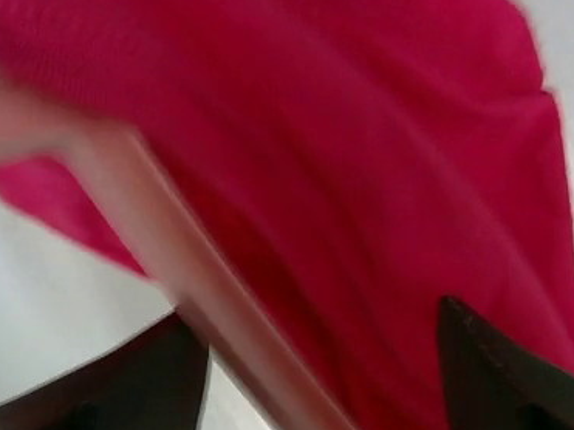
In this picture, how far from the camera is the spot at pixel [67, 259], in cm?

about 27.1 centimetres

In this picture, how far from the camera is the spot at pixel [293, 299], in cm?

about 19.1 centimetres

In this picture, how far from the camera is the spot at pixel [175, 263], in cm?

about 12.3 centimetres

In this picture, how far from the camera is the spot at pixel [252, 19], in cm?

about 15.3 centimetres

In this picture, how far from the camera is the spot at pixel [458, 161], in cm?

about 21.3 centimetres

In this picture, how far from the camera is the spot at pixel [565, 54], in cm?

about 22.3 centimetres

